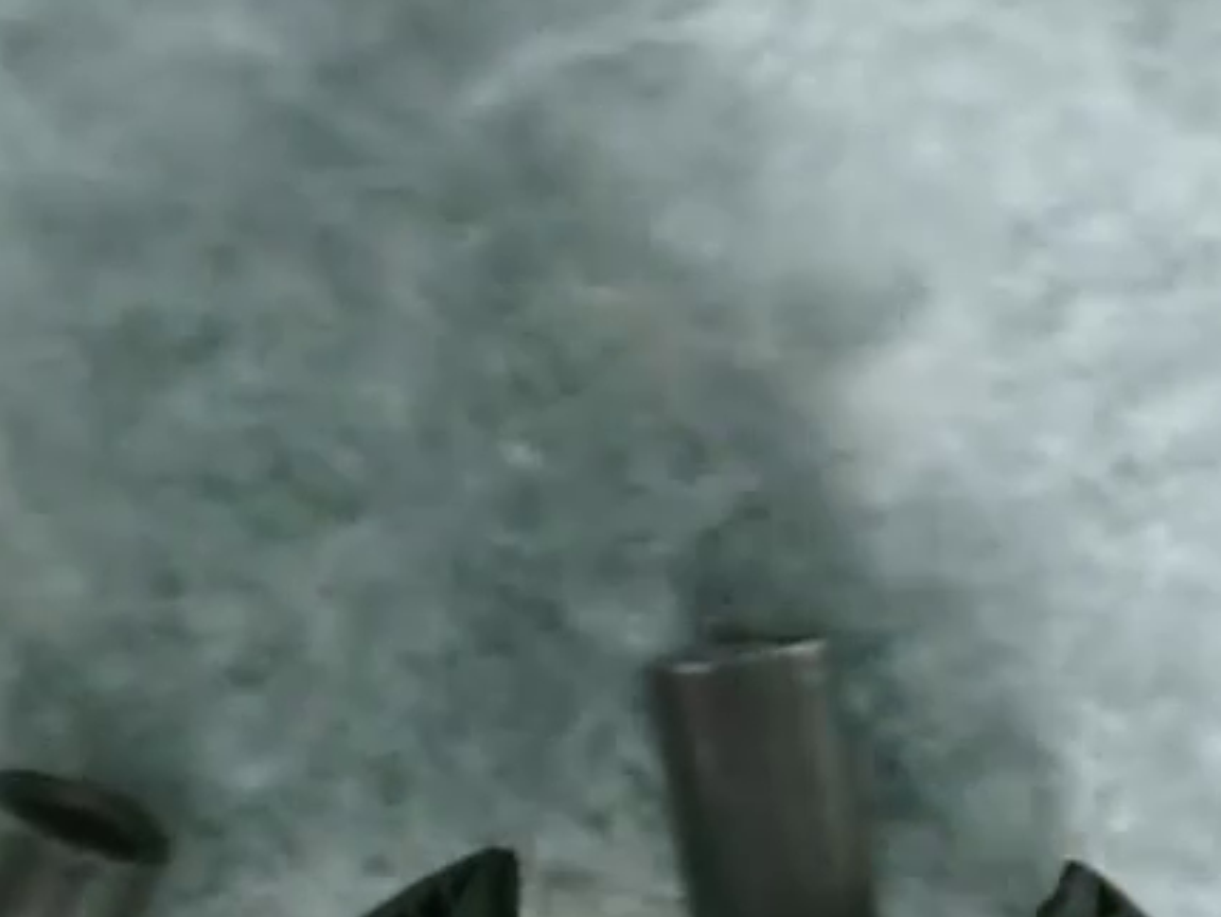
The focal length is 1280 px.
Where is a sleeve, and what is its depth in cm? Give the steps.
Position in the image: (776, 836)
Endpoints: (677, 850), (866, 813)
Apparent span = sqrt((866 - 677)^2 + (850 - 813)^2) = 193 px
Real span: about 1.8 cm
Depth = focal length * real span / apparent span = 1280 * 1.8 / 193 = 11.9 cm
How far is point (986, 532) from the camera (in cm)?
12.4
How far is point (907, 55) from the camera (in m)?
0.123
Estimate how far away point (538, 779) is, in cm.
12.7
